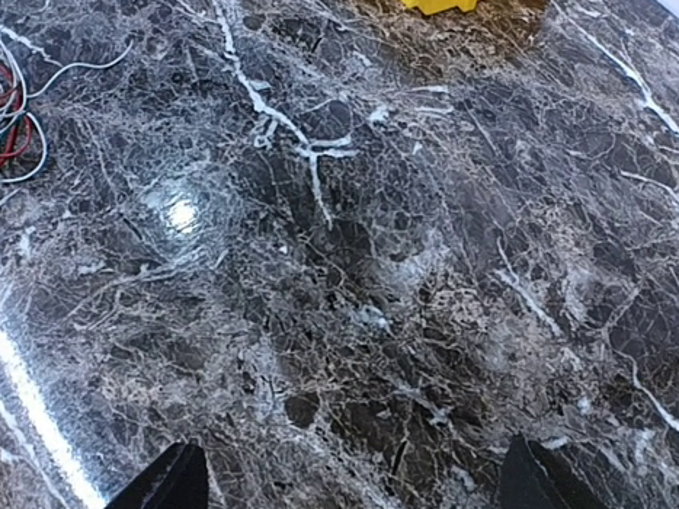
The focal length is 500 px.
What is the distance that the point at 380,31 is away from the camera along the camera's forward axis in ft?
1.022

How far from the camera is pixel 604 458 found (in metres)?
0.213

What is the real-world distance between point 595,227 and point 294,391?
19.0 cm

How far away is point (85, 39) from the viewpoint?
300mm

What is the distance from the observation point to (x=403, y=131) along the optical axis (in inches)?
11.02

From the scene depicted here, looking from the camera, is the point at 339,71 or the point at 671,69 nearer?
the point at 339,71

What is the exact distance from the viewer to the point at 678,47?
0.335 m

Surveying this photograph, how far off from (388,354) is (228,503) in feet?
0.334

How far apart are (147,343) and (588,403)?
220 mm

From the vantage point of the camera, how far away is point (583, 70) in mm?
312

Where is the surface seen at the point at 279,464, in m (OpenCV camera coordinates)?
(-0.027, 0.094, 0.209)

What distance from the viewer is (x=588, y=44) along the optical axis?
1.060ft

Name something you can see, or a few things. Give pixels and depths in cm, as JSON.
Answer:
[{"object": "tabletop", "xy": [410, 233], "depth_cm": 25.5}]

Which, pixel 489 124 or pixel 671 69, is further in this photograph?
pixel 671 69

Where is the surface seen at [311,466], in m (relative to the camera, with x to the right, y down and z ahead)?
(-0.013, 0.095, 0.210)

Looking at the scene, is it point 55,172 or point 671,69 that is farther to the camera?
point 671,69

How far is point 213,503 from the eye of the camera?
20.0 centimetres

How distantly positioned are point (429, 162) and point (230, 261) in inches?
4.79
